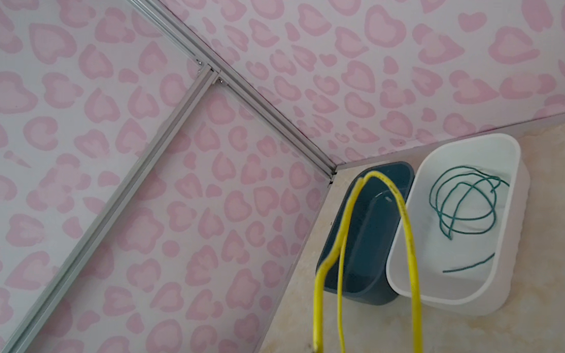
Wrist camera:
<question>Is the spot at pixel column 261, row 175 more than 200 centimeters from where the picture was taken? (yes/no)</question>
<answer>no</answer>
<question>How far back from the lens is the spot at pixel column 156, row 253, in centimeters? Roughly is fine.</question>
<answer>76 centimeters</answer>
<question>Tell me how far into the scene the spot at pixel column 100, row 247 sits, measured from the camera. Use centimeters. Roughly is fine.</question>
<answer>71 centimeters</answer>
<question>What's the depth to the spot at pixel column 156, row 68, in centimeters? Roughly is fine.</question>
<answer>79 centimeters</answer>
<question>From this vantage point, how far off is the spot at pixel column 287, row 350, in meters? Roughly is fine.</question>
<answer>0.67 meters</answer>
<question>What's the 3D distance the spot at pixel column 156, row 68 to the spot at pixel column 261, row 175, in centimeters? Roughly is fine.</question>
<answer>33 centimeters</answer>
